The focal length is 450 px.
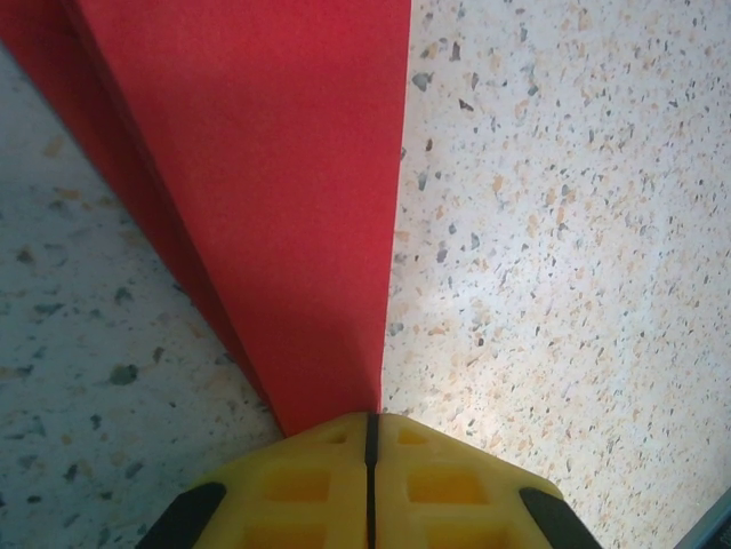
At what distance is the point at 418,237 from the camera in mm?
91

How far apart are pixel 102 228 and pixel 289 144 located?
29 millimetres

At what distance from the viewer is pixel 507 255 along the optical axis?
0.107 metres

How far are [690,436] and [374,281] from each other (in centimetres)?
21.0

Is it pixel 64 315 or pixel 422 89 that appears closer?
pixel 64 315

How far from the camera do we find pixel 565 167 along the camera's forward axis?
0.111 meters

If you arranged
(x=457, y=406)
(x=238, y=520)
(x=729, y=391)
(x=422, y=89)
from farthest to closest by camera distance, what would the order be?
(x=729, y=391), (x=457, y=406), (x=422, y=89), (x=238, y=520)

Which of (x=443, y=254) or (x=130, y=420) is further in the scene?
(x=443, y=254)

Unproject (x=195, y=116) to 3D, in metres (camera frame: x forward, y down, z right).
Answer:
(0.061, -0.022, -0.024)

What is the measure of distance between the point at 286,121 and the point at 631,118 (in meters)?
0.103

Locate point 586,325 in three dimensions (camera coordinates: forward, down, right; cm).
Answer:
(13.4, 1.6, 6.7)

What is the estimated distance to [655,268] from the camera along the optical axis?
150 millimetres

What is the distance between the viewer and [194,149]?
62 mm

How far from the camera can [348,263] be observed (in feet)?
0.264

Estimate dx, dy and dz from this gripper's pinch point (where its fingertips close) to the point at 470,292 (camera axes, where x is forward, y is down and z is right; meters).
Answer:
(0.009, -0.030, 0.023)

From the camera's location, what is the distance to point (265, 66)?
0.211ft

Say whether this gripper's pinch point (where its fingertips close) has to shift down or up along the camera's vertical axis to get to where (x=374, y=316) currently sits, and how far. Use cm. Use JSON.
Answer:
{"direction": "up", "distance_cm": 2.6}

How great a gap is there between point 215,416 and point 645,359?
155 mm

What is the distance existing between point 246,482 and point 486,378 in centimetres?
6.9

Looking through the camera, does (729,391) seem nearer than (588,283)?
No

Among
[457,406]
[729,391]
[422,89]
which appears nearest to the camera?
[422,89]

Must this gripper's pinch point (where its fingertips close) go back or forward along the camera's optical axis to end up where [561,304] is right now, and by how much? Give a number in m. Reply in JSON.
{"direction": "forward", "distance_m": 0.031}

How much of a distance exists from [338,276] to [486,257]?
0.132 ft

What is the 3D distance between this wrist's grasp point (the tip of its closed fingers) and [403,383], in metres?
0.013

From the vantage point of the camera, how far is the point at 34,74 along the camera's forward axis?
5.2 centimetres

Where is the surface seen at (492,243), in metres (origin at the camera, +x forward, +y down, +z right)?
(0.103, -0.007, 0.029)

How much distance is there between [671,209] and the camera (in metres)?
0.147
